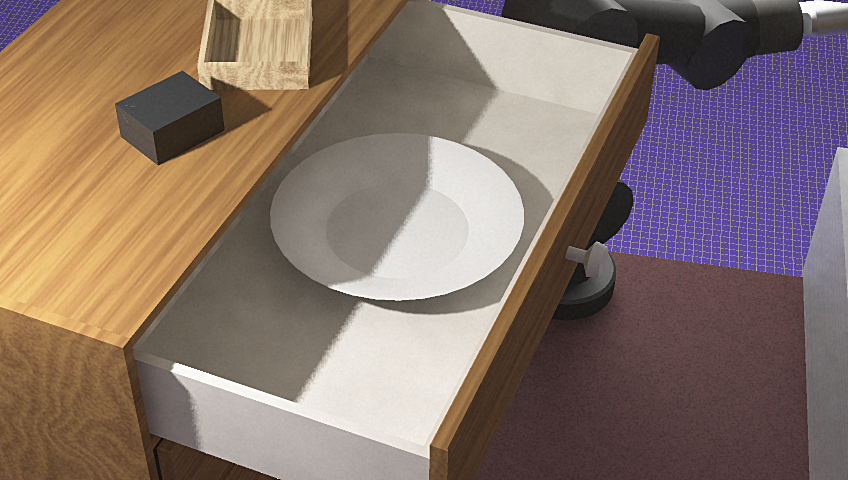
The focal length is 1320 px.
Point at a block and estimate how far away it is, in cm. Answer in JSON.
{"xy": [170, 117], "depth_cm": 96.4}
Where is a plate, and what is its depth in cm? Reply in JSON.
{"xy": [397, 216], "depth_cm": 107.9}
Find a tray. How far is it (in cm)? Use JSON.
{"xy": [256, 45], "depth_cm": 108.5}
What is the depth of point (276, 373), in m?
0.956
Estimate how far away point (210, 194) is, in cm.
94.9
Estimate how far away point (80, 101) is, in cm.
103.0
